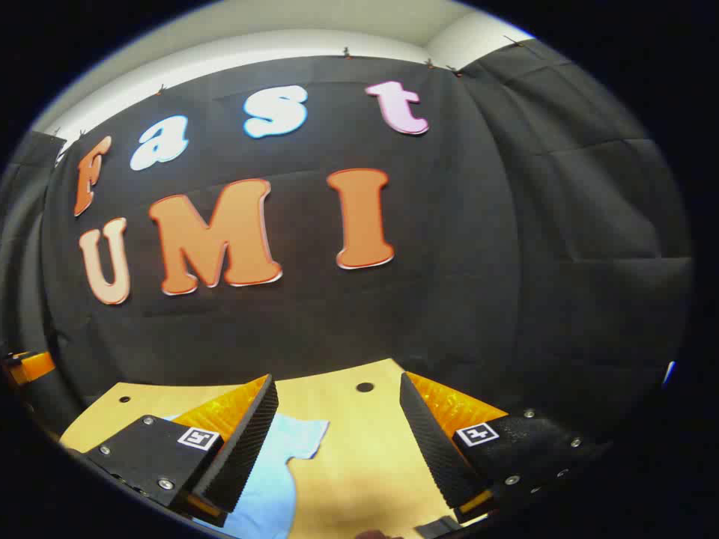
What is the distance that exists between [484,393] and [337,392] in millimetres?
530

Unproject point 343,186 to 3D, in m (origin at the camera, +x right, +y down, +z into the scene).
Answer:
(-0.038, -0.252, 0.603)

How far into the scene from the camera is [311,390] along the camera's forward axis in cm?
58.7

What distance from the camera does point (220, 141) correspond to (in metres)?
0.502

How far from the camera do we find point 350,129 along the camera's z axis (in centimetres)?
59.2

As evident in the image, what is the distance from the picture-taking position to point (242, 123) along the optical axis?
0.510 m

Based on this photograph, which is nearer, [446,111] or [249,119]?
[249,119]

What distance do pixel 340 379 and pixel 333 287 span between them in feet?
1.033

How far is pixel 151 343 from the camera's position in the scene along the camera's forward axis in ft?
1.683

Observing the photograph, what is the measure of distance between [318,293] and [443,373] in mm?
532

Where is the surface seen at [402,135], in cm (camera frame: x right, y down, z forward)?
(14.7, -47.5, 63.5)

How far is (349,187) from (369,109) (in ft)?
1.078

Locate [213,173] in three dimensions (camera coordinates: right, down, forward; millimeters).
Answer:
(-382, -301, 511)

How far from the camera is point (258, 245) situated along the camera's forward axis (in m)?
0.564

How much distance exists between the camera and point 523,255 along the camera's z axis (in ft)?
2.092

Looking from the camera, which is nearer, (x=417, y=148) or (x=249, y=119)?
(x=249, y=119)

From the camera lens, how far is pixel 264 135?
532 millimetres

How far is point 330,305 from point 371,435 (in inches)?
15.78

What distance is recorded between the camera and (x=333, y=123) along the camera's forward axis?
57.8cm

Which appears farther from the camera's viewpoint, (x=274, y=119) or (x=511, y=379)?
(x=511, y=379)

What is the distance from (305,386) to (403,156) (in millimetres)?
828
